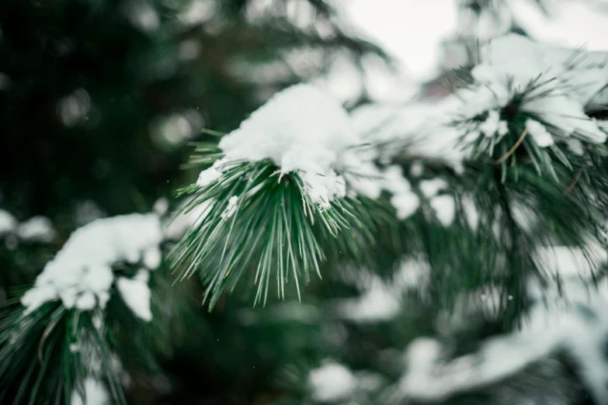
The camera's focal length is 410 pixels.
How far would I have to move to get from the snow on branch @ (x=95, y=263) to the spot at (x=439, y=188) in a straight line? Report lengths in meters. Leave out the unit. 0.258
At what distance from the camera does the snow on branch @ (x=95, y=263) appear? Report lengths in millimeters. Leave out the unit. 287
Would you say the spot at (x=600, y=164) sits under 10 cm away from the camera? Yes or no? No.
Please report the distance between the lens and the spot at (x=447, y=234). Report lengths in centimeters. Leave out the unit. 32.3
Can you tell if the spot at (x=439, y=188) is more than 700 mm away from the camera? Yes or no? No.
